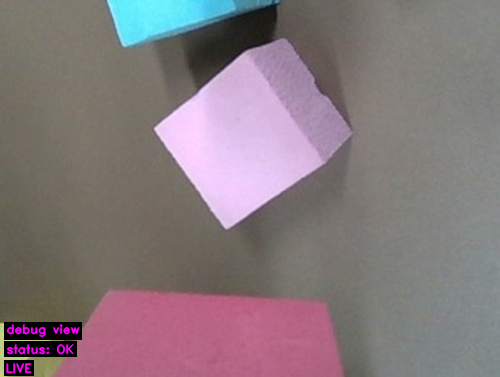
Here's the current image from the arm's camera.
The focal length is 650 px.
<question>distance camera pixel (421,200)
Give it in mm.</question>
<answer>333 mm.</answer>
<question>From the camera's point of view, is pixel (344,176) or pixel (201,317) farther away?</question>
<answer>Pixel (344,176).</answer>
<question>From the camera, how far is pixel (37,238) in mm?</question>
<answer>435 mm.</answer>
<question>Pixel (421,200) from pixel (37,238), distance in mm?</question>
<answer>255 mm.</answer>
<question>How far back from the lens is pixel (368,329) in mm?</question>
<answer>367 mm.</answer>
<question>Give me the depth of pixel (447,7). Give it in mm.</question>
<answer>301 mm.</answer>
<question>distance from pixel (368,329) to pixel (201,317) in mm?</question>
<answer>224 mm.</answer>
